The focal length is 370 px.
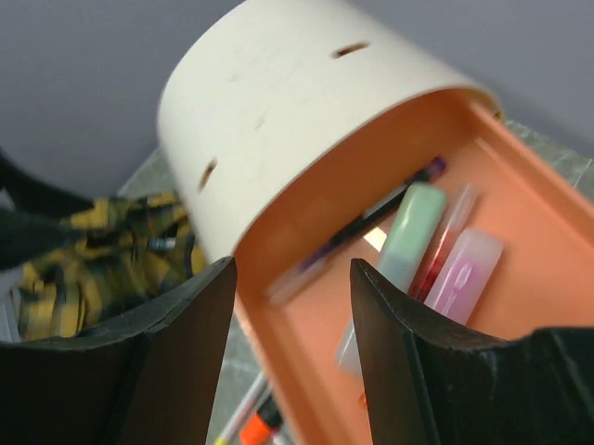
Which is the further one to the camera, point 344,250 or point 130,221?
point 130,221

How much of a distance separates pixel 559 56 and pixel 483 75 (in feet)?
0.299

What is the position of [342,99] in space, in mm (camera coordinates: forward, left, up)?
(189, -20, 63)

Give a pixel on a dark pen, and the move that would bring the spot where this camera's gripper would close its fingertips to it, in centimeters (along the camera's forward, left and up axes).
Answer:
(376, 218), offset (8.3, -5.1, 2.0)

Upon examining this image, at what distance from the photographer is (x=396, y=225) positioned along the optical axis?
21.3 cm

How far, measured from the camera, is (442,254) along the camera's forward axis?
208 mm

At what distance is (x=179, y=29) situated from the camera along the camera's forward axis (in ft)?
2.004

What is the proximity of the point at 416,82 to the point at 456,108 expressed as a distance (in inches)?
1.61

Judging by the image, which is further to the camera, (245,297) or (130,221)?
(130,221)

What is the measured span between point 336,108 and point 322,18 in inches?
3.57

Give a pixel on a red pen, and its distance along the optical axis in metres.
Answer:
(446, 239), 0.209 metres

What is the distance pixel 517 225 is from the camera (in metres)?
0.201

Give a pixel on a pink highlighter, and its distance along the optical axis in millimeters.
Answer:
(466, 273), 196 millimeters

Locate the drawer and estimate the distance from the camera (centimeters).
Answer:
(306, 371), 22.2 centimeters

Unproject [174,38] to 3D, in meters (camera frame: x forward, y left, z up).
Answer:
(0.613, 0.220, 0.309)

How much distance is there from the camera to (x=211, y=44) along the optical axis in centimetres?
25.6

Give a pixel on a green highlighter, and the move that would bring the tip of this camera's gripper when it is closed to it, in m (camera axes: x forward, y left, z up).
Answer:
(411, 234), offset (0.057, -0.066, 0.011)

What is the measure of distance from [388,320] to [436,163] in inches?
6.50

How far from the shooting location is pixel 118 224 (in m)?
0.545

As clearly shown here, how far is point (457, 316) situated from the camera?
0.192 metres

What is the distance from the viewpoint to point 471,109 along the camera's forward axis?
20.3 centimetres

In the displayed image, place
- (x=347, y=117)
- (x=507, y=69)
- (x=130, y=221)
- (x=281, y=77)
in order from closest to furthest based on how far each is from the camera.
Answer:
(x=347, y=117)
(x=281, y=77)
(x=507, y=69)
(x=130, y=221)
